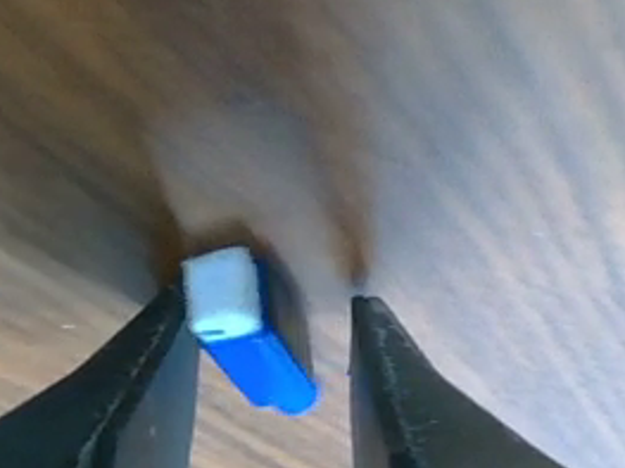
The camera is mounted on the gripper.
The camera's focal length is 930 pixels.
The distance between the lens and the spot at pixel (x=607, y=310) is 7 in.
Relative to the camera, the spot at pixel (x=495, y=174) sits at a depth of 5 in.
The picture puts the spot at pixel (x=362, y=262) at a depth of 6 in.
